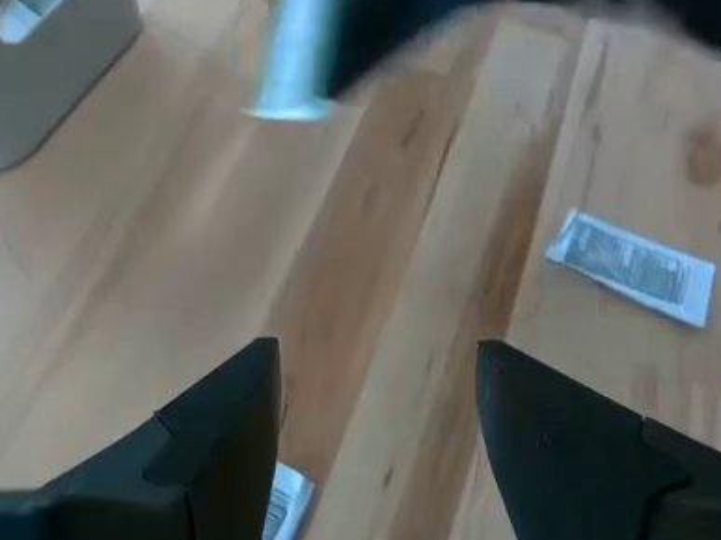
[request] Imagine a barrier running down the right edge of the frame. Which would be nearer to it sideways, the barcode packet at [293, 488] or the white packet at [656, 274]?
[reply] the white packet
[request] In a NumPy image array indexed as img[row, col] with row 0 at the top, is the row index of the white packet at [656, 274] smaller than that of the barcode packet at [293, 488]?
[reply] yes
[request] To help someone find the white packet at [656, 274], should I tell them to look right of the barcode packet at [293, 488] in the image?
[reply] yes
